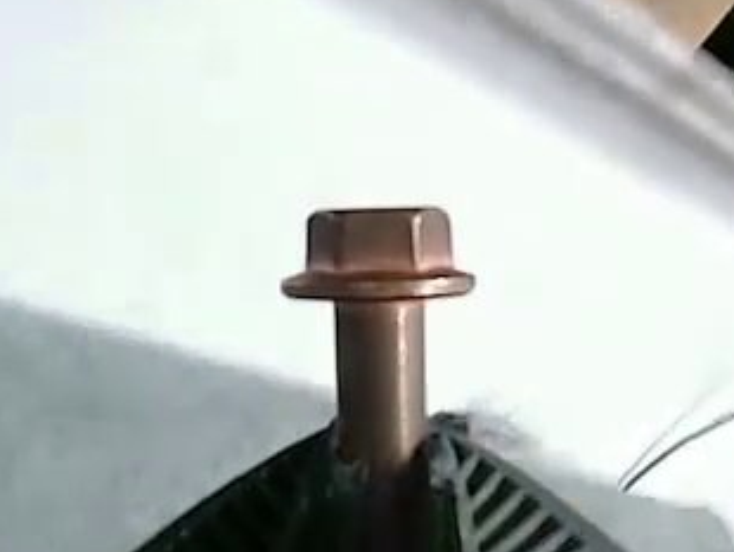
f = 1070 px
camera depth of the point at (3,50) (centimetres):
44.5
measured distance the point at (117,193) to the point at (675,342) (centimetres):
39.9
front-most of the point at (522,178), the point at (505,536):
point at (505,536)
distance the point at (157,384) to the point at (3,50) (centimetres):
17.9
